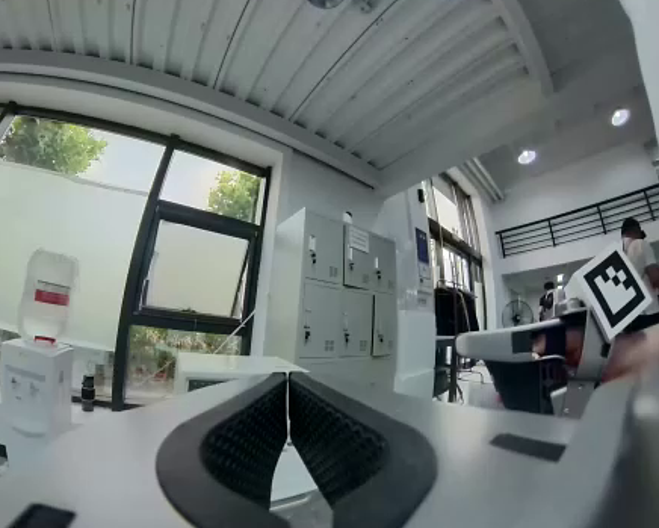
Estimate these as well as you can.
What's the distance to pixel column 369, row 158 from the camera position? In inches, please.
96.2 in

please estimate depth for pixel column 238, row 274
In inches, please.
74.7 in

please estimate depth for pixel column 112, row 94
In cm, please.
97.9 cm

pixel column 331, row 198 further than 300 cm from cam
no

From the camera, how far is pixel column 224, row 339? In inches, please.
64.3 in

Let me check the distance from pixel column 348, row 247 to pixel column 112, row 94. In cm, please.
213.0 cm

